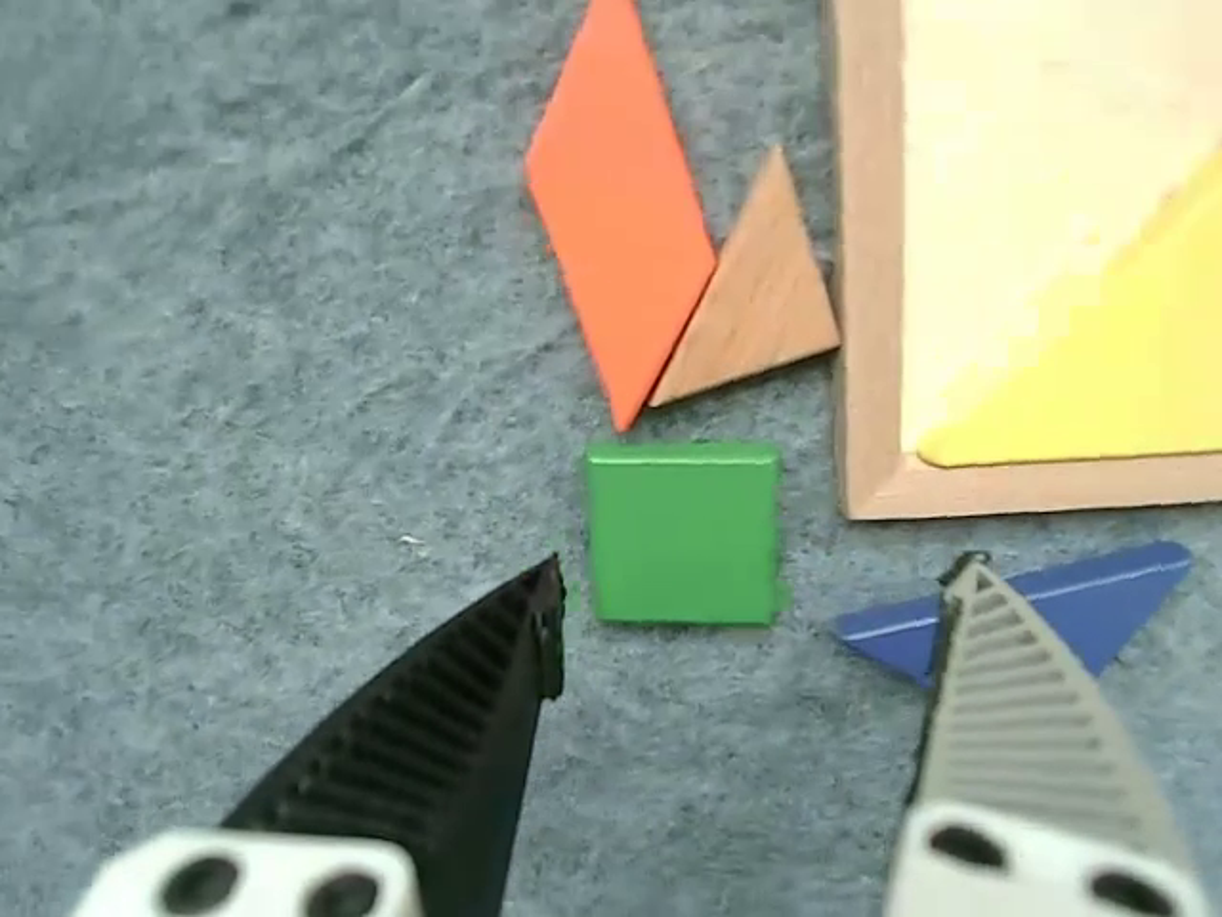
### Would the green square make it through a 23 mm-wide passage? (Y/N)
N

